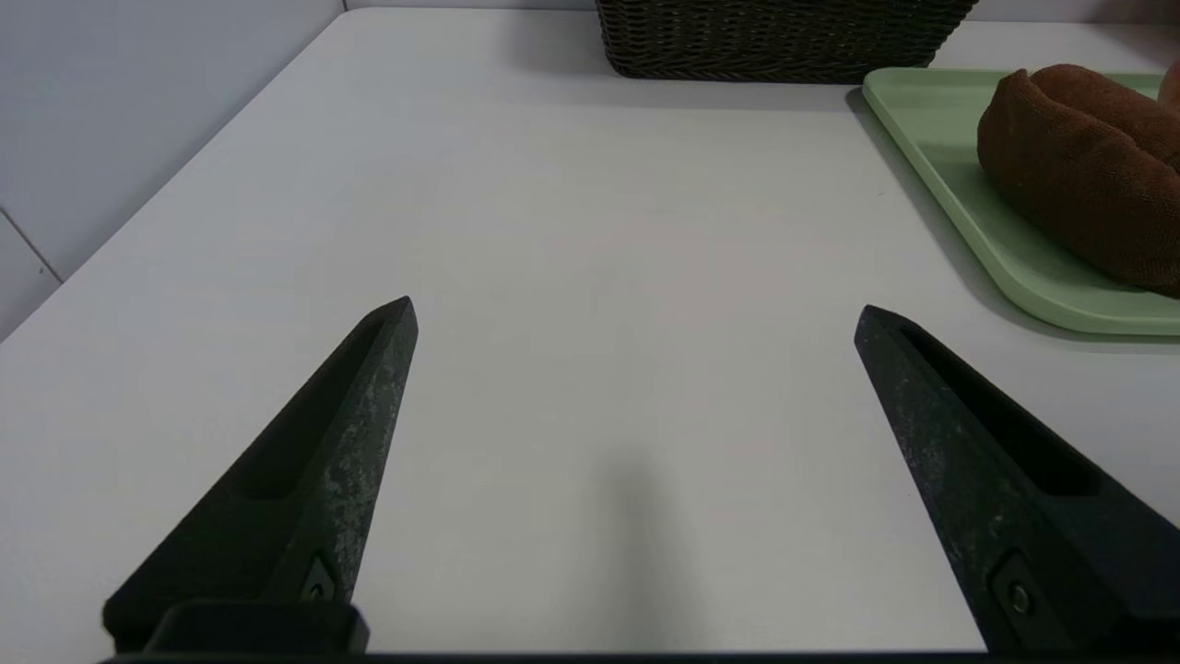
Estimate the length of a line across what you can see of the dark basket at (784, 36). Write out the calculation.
Actual size ≈ 23.8 cm
Edges: (603, 42), (943, 42)
Size in the image = 943 - 603 = 340 px
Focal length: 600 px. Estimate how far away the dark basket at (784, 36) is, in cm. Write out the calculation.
Depth = focal length × actual size / size in the image = 600 × 23.8 / 340 = 42.0 cm
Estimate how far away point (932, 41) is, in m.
0.41
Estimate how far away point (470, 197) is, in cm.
32.3
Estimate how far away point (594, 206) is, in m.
0.32
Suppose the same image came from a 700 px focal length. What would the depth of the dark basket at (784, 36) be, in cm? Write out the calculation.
Depth = focal length × actual size / size in the image = 700 × 23.8 / 340 = 49.0 cm
